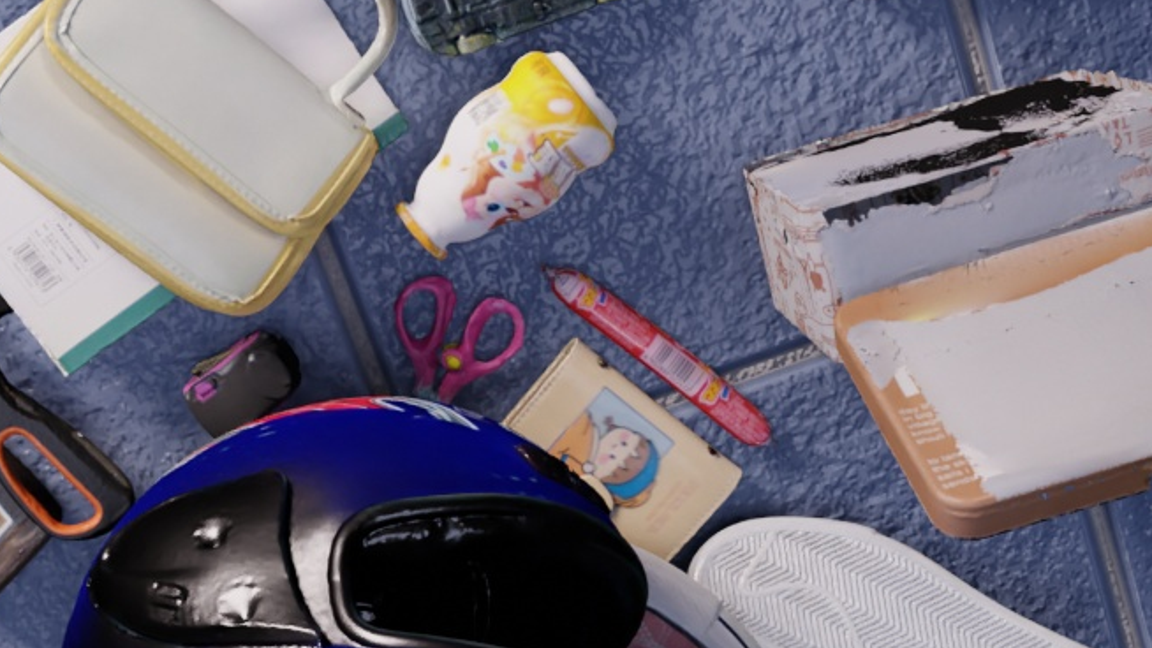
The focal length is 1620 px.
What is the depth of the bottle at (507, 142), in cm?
77.2
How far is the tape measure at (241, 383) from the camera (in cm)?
80.2
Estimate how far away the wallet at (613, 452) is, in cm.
83.8
